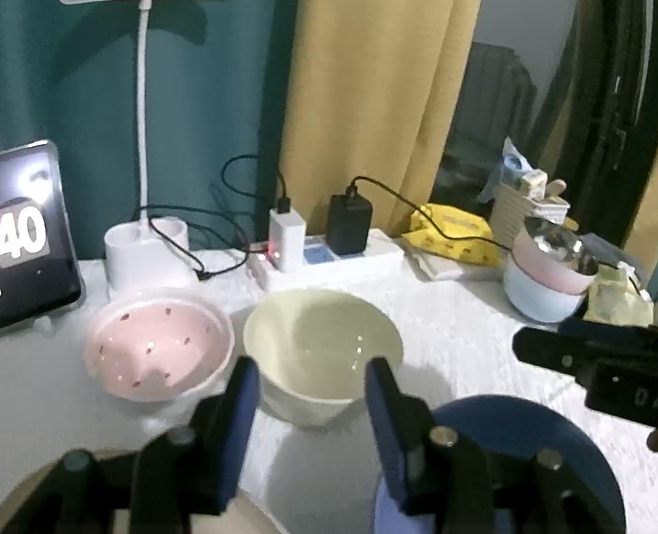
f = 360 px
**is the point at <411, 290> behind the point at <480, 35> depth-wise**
no

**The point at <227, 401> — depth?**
Approximately 0.092 m.

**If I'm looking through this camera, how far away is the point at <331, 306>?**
Around 0.314 m.

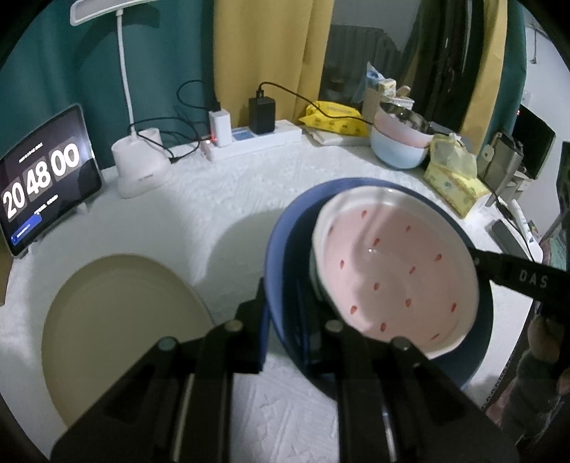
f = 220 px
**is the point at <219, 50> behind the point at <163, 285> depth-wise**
yes

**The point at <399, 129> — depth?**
Approximately 0.295 m.

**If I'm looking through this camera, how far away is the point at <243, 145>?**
Around 0.365 m.

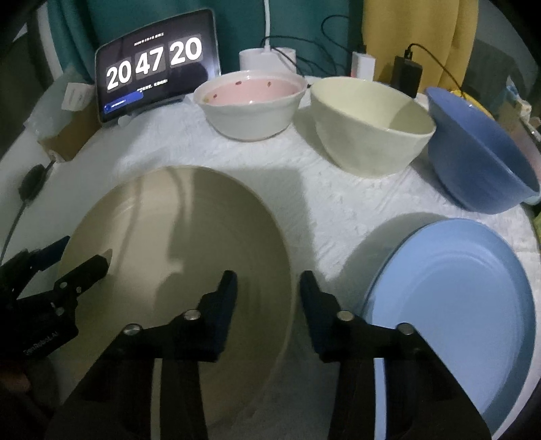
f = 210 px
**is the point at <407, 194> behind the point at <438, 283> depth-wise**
yes

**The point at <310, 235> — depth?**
Approximately 0.147 m.

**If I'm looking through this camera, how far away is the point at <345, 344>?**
Around 0.063 m.

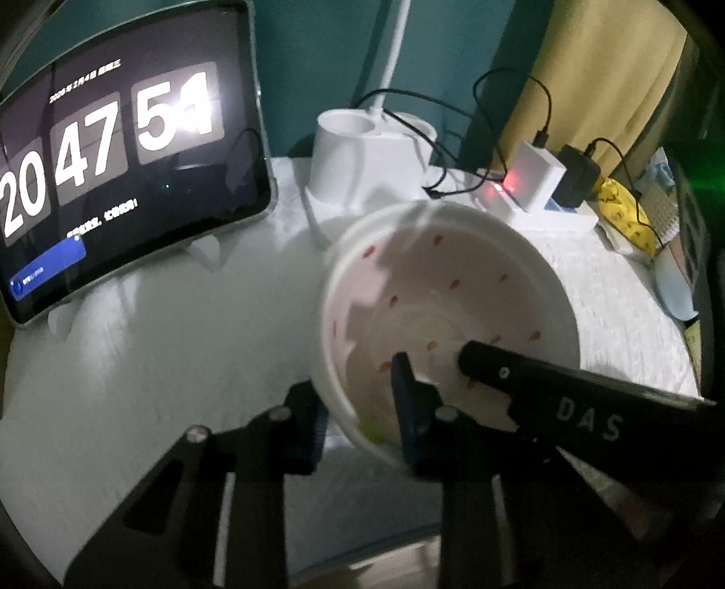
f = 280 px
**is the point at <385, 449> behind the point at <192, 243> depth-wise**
no

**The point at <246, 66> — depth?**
Approximately 0.126 m.

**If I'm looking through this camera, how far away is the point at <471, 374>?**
Around 0.128 m.

